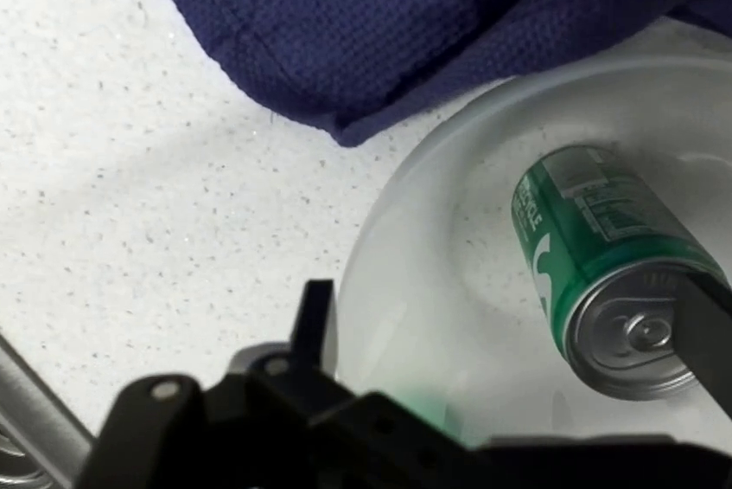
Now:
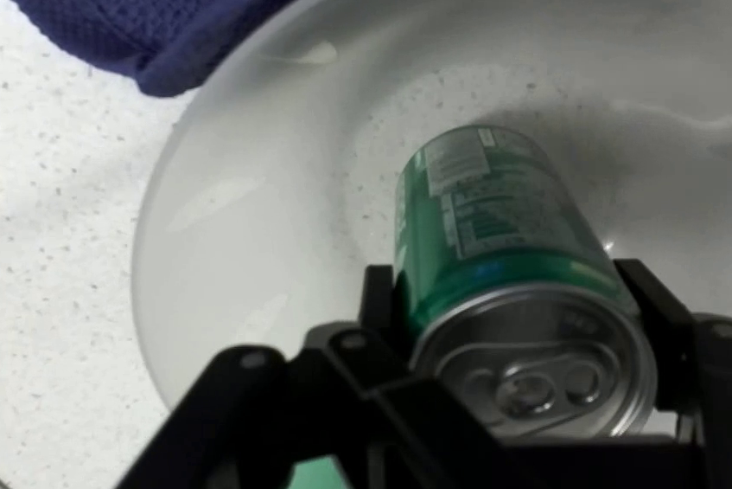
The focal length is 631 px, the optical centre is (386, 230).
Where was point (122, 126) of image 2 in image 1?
[278, 160]
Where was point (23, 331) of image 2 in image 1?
[162, 327]
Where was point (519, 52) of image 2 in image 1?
[609, 117]
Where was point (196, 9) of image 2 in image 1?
[363, 75]
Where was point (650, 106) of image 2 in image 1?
[707, 162]
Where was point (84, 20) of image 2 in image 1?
[269, 78]
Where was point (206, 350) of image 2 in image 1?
[363, 345]
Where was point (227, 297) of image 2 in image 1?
[374, 303]
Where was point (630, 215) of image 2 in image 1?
hidden
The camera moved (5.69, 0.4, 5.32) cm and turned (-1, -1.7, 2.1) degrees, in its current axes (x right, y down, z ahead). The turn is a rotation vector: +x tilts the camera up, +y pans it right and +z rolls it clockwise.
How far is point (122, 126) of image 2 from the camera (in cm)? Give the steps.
Same point in image 1: (278, 160)
Lens distortion: small
With the camera's turn undone = (278, 160) rotated by (1, 1.7, -2.1) degrees = (294, 153)
Disparity in x = 294 - 122 = 172 px
Pixels from centre = 294 - 386 = -92 px
Depth = (focal length * move right - pixels from centre * move ahead) / disparity = (631 * 5.69 - (-92) * 5.32) / 172 = (3590.39 - (-489.44)) / 172 = 4079.83 / 172 = 23.7 cm
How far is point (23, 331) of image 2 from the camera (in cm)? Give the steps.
Same point in image 1: (162, 327)
Lens distortion: small
With the camera's turn undone = (162, 327) rotated by (1, 1.7, -2.1) degrees = (187, 323)
Disparity in x = 187 - 23 = 164 px
Pixels from centre = 187 - 386 = -199 px
Depth = (focal length * move right - pixels from centre * move ahead) / disparity = (631 * 5.69 - (-199) * 5.32) / 164 = (3590.39 - (-1058.68)) / 164 = 4649.07 / 164 = 28.3 cm
